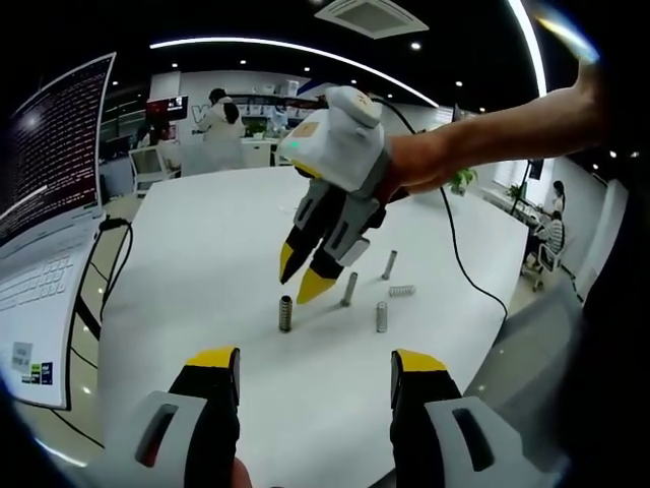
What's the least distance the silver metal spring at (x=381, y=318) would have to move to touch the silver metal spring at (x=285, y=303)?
approximately 12.0 centimeters

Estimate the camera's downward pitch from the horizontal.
approximately 30°

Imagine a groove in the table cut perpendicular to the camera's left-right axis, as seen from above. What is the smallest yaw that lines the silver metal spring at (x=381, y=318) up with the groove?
approximately 3°

